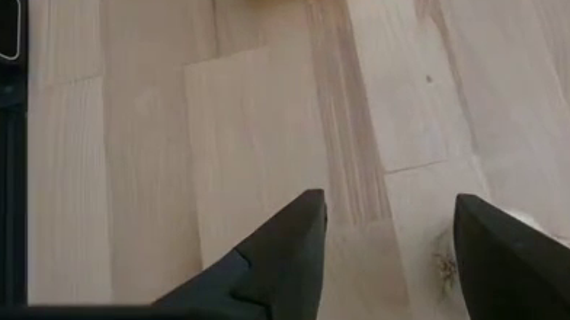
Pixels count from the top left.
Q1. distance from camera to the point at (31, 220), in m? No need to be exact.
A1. Around 0.27 m

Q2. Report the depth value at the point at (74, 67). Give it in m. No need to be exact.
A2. Around 0.28 m

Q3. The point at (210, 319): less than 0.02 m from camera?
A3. No

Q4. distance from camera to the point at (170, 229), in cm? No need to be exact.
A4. Around 25 cm

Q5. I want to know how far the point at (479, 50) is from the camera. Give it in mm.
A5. Around 224 mm

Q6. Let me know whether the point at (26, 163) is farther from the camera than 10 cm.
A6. Yes

